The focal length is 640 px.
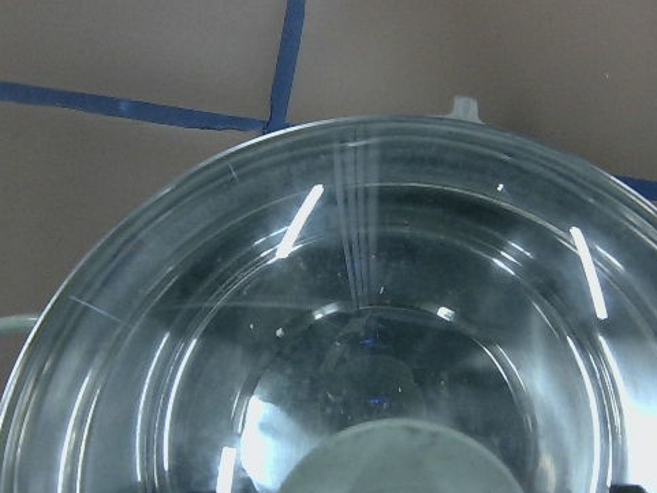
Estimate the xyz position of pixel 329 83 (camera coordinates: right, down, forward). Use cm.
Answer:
(0.1, -8.4, 33.3)

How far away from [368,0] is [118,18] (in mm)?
130

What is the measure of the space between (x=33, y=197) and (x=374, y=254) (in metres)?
0.206

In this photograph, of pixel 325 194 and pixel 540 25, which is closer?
pixel 325 194

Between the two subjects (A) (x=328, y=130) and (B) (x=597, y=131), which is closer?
(A) (x=328, y=130)

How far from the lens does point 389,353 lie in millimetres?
224

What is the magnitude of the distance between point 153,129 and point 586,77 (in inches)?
8.90

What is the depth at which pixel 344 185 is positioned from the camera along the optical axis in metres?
0.202

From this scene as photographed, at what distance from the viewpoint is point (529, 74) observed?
1.082 feet

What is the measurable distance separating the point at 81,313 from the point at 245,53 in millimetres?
190

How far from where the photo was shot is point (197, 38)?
0.338 meters

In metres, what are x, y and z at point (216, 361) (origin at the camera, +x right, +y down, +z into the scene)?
(-0.039, 0.040, 0.220)

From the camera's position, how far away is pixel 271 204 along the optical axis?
0.202m

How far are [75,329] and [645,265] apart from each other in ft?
0.567

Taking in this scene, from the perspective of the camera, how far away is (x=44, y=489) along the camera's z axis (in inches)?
7.47

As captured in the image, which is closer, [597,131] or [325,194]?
[325,194]

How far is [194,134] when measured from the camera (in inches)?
13.14

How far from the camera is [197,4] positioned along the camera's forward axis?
0.339m

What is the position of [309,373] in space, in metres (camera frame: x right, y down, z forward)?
(-0.007, 0.045, 0.225)

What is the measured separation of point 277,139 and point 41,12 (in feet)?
0.719

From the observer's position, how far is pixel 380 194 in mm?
204
